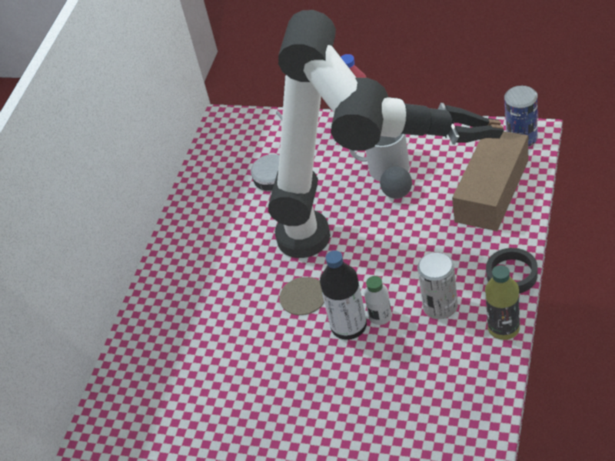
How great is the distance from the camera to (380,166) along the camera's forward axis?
2373 mm

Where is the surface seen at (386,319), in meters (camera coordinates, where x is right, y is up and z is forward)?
(0.148, -0.167, 2.147)

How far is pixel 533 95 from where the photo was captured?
7.652 ft

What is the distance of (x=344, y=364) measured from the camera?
6.906ft

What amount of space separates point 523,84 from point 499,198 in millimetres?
1665

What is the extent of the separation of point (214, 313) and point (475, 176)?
22.93 inches

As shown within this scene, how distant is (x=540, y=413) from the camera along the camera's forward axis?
2.940m

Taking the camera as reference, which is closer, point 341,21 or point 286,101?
point 286,101

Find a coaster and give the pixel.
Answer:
[301,296]

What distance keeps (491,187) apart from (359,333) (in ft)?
1.309

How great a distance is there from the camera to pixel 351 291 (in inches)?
80.69

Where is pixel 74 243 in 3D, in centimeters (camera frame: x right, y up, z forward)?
(-42.3, -2.4, 208.2)

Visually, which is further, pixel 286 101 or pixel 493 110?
pixel 493 110

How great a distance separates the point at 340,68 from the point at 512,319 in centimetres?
54.8

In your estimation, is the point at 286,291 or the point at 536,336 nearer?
the point at 286,291

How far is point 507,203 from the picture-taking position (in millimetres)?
2292

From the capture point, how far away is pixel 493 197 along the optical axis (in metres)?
2.228

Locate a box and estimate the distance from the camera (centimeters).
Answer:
(490, 180), 225.8 centimeters

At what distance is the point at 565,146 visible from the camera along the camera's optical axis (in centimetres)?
357.0
